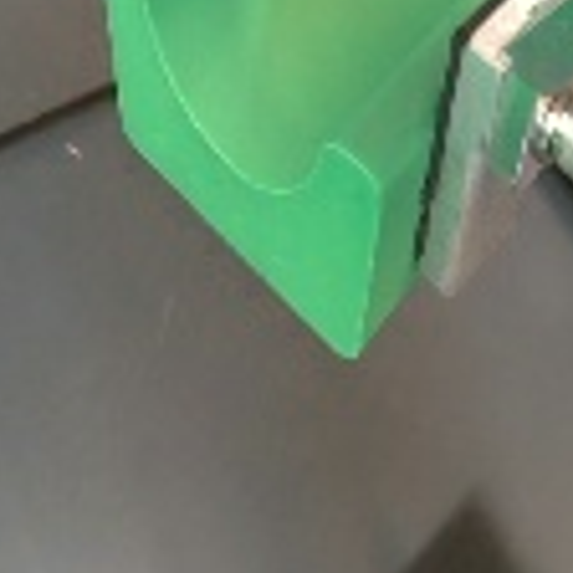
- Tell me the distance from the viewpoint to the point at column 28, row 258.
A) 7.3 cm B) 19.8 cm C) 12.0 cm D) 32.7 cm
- D
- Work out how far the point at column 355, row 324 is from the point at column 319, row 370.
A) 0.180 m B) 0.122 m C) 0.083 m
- A
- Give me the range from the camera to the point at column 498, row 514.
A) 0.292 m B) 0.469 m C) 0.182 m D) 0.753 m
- A
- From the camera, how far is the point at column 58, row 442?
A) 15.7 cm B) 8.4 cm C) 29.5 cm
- C
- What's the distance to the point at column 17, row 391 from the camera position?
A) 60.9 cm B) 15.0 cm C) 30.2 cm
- C
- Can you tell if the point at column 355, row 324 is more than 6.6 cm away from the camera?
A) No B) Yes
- B
